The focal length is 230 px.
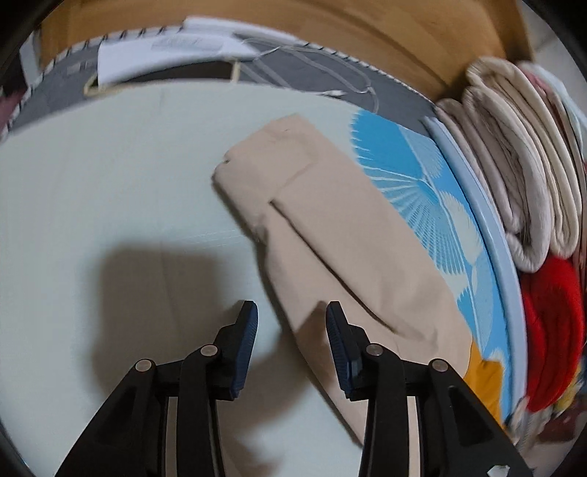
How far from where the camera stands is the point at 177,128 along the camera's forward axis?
14.0 centimetres

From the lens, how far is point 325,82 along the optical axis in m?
0.27

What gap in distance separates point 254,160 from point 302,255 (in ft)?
0.24

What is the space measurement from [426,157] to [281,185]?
333mm

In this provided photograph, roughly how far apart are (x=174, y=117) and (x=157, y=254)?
11.5 centimetres

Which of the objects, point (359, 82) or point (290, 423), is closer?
point (290, 423)

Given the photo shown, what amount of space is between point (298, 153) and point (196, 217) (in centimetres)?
9.3

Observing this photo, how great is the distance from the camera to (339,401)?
115 mm

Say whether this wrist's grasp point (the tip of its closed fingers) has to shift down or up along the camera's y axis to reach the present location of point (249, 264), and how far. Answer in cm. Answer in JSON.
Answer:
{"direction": "up", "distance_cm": 2.5}

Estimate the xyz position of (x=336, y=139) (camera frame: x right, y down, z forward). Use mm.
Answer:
(47, -113, 214)

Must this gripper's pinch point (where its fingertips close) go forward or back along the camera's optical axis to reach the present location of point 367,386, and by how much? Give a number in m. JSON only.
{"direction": "back", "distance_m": 0.065}

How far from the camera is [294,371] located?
0.391 ft

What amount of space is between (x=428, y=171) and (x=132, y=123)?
15.70 inches

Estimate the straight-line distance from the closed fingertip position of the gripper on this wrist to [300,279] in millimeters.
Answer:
17

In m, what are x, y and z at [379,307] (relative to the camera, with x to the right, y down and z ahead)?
(0.061, 0.042, 0.147)

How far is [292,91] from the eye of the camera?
217 mm

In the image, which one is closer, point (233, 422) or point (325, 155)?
point (233, 422)

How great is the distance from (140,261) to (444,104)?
83.9 cm

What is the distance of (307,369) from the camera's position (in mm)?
123

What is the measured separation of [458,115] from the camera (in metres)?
0.46

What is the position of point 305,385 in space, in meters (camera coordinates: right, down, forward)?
(0.008, 0.083, 0.118)

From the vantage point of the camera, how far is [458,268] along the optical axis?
0.25m

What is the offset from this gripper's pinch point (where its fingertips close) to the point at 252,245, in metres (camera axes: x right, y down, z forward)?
(-0.024, -0.036, 0.006)

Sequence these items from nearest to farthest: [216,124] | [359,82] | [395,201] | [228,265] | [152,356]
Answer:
[152,356] < [228,265] < [216,124] < [395,201] < [359,82]

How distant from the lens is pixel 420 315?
15.7 centimetres

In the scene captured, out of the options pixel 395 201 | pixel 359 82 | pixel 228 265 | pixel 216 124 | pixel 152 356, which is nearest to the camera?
pixel 152 356

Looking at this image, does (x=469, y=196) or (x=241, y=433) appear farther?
(x=469, y=196)
